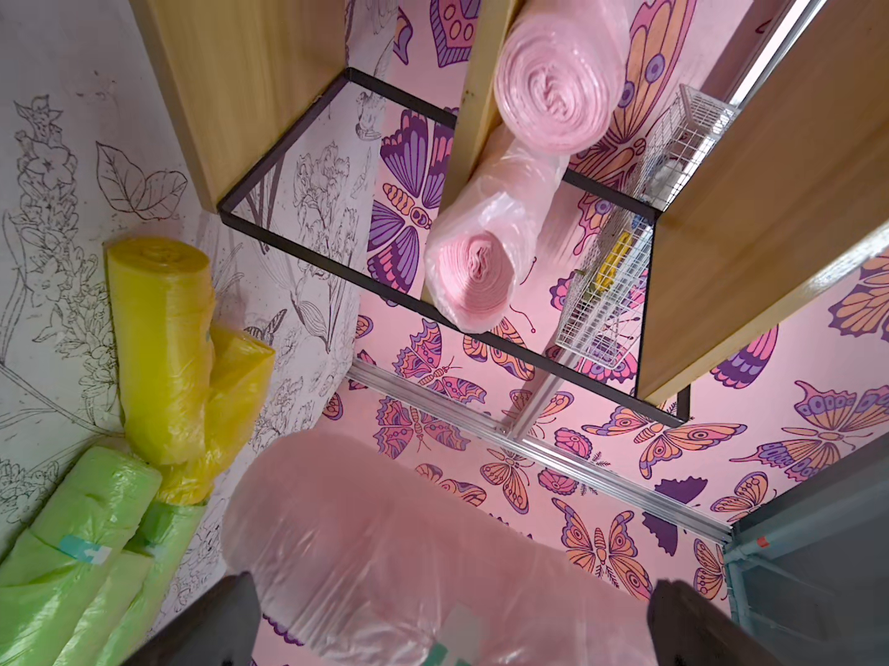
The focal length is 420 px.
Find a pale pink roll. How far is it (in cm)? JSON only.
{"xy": [561, 66], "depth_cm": 15.9}
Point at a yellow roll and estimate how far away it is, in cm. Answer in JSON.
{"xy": [159, 273], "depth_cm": 23.1}
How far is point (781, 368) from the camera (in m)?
0.71
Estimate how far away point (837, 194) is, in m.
0.18
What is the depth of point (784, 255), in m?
0.20
